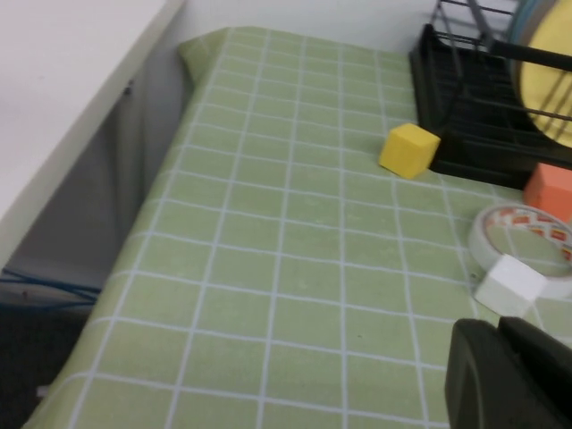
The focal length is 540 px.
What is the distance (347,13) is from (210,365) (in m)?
0.570

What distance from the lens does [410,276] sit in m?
0.418

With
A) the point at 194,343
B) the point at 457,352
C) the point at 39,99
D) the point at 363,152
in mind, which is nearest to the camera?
the point at 457,352

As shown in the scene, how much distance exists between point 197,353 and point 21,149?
20.6cm

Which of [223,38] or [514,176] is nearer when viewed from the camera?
[514,176]

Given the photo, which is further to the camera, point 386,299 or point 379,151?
point 379,151

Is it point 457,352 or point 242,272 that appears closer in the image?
point 457,352

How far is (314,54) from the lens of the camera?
28.53 inches

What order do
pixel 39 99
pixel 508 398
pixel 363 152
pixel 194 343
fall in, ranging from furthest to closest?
pixel 363 152 > pixel 39 99 > pixel 194 343 > pixel 508 398

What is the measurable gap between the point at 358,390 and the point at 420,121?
35.8cm

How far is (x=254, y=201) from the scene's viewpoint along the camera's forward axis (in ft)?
1.514

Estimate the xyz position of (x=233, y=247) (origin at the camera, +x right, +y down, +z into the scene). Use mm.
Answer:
(-38, 19, 414)

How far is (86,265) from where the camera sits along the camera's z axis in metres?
1.105

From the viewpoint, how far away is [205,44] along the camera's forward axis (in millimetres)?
766

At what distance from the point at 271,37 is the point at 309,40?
5.6 cm

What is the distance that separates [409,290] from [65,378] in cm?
24.3

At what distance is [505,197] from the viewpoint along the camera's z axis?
1.724ft

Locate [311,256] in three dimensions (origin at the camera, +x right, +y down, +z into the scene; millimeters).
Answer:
(22, 27, 418)

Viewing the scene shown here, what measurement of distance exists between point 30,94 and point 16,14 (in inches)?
6.95

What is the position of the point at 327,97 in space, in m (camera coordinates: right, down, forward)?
(0.053, -0.146, 0.633)

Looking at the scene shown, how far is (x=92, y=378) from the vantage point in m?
0.314

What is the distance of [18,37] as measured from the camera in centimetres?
54.2

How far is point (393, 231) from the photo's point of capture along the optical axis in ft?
1.502
